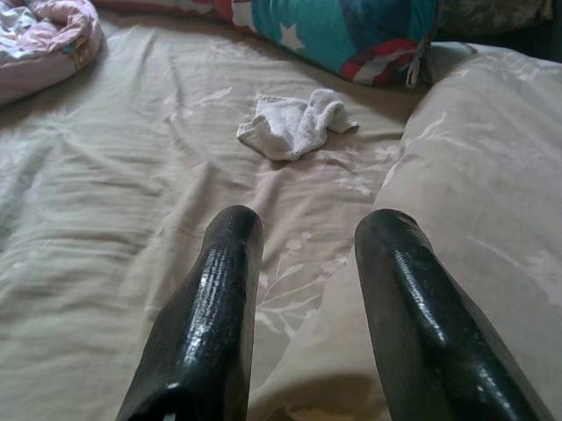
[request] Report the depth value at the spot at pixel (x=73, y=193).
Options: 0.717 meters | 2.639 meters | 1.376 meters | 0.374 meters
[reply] 0.374 meters
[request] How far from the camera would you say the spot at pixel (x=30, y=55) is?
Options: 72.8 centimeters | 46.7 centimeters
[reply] 46.7 centimeters
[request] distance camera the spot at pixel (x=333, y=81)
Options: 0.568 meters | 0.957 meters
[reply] 0.568 meters
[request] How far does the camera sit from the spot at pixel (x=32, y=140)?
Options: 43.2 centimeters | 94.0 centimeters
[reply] 43.2 centimeters
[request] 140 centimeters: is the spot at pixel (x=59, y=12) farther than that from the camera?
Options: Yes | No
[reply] No
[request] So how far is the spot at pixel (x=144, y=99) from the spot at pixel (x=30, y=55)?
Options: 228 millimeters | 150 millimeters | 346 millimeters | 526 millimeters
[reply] 150 millimeters
